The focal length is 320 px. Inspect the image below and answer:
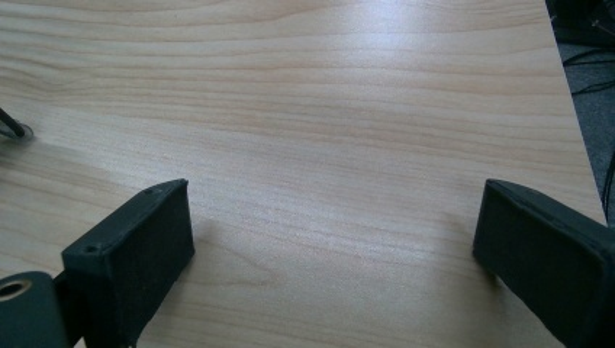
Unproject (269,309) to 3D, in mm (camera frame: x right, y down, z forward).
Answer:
(-11, 41, 94)

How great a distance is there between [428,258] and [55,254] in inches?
4.76

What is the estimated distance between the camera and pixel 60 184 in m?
0.114

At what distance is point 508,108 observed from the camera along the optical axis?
0.124m

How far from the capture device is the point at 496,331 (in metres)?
0.090

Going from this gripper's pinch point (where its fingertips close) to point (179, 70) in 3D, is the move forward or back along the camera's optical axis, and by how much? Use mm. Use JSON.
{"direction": "forward", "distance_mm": 27}

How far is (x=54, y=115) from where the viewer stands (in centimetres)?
12.9

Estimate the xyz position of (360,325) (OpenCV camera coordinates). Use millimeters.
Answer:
(16, 44, 91)

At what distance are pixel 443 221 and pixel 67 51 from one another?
178 mm

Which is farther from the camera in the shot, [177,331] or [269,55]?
[269,55]

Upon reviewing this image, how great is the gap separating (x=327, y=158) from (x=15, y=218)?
111 millimetres

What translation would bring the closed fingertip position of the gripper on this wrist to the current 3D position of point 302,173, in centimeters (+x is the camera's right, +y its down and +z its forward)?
(-1.0, -0.7, 0.2)

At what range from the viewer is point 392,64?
0.137 meters

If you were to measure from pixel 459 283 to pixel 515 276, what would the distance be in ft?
0.078

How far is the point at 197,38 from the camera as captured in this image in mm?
149

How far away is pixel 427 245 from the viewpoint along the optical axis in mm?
101

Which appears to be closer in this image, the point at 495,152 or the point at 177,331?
the point at 177,331

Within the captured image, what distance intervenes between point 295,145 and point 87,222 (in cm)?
7.7

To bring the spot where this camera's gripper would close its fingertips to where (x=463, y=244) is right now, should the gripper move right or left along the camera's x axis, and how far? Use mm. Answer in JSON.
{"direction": "right", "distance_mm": 42}

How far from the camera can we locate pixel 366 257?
0.100 metres

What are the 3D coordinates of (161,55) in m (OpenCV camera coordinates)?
(-0.067, -0.054, 0.144)

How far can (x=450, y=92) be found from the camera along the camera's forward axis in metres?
0.129

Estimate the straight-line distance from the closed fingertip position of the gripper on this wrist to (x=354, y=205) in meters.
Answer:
0.010

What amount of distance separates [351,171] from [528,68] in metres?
0.090

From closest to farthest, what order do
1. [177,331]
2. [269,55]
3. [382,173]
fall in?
[177,331] < [382,173] < [269,55]

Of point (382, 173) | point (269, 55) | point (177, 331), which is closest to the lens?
point (177, 331)
